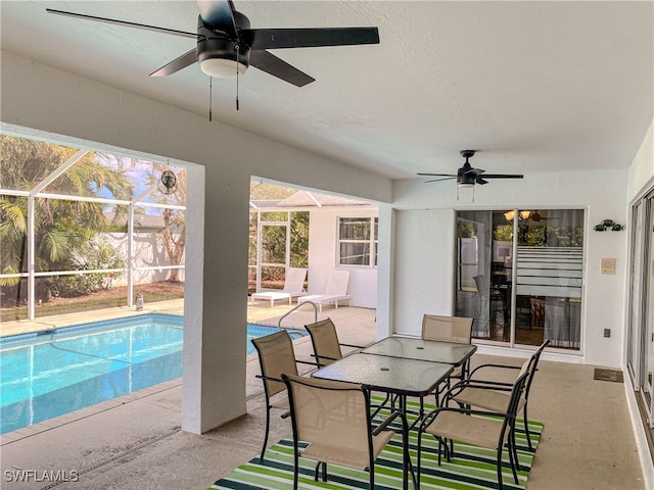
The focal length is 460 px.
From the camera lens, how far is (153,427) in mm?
3906

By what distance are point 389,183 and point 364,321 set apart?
3.05 metres

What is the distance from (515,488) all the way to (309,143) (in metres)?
3.46

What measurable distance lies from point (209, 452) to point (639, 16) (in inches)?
144

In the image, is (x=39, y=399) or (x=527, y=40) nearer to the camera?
(x=527, y=40)

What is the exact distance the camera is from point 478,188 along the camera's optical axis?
7004 mm

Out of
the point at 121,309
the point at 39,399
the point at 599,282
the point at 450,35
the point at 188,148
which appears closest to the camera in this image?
the point at 450,35

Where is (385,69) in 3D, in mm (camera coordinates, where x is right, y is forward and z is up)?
(338, 2658, 1008)

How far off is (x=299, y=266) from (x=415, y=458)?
364 inches

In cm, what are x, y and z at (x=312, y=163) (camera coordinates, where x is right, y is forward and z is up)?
(-17, 531, 93)

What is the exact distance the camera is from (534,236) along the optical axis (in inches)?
271

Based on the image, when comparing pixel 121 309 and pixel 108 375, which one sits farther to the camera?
pixel 121 309

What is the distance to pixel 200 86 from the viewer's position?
9.73 feet

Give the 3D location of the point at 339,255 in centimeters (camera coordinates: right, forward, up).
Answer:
(32, 1146, -27)

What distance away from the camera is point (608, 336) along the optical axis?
623cm

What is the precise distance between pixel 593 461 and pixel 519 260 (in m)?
3.89

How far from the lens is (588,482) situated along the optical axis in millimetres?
3137

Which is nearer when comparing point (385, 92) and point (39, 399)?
point (385, 92)

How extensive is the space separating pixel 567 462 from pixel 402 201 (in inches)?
191

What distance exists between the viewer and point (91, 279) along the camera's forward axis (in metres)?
9.84

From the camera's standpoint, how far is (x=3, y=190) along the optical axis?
7445 mm

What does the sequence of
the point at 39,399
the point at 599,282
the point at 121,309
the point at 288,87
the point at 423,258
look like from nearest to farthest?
1. the point at 288,87
2. the point at 39,399
3. the point at 599,282
4. the point at 423,258
5. the point at 121,309

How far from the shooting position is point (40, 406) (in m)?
4.94
